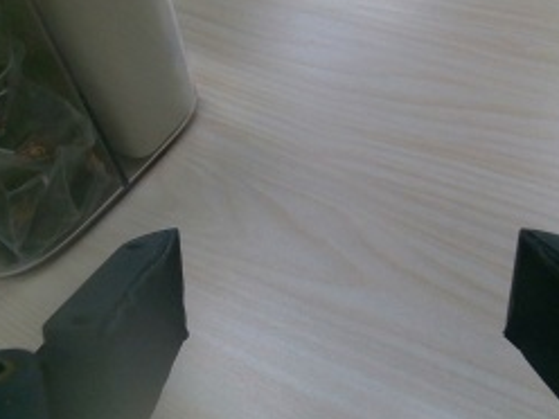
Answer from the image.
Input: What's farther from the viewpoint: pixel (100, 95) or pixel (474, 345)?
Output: pixel (100, 95)
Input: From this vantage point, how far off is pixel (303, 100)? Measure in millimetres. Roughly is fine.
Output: 271
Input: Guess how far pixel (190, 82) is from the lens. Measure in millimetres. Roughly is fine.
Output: 263
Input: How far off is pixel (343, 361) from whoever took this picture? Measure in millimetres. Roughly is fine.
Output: 177
